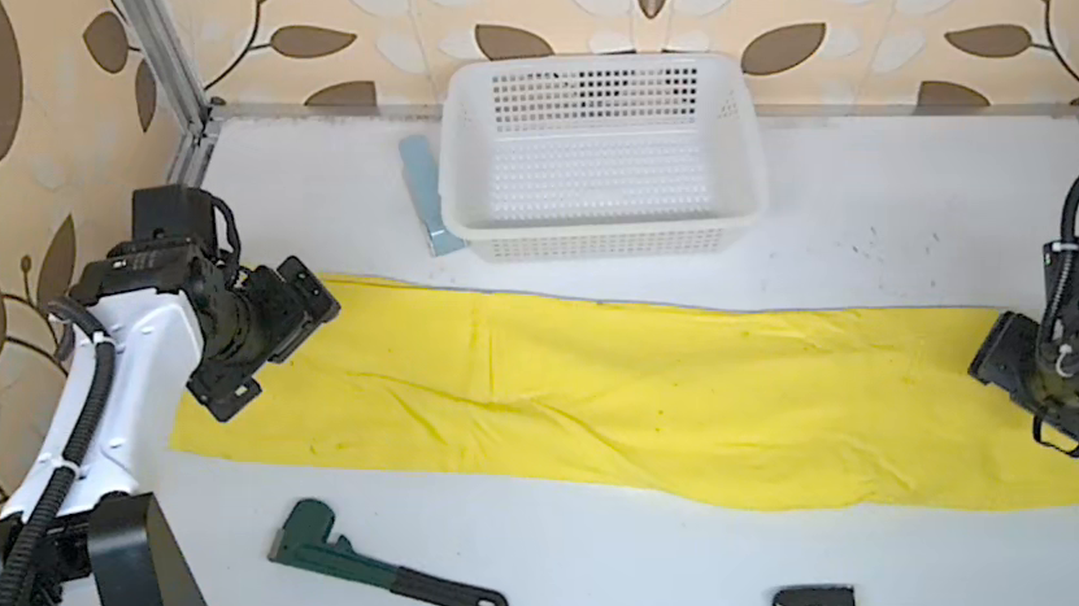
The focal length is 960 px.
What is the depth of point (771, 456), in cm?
91.0
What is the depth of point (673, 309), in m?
1.030
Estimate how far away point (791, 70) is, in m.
1.218
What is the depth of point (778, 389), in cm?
95.6
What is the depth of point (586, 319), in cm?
102.0
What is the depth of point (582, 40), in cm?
118.6
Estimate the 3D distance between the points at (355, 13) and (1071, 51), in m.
0.885
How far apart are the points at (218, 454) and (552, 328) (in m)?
0.352
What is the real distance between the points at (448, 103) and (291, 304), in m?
0.393
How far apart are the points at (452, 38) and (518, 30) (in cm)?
8.4
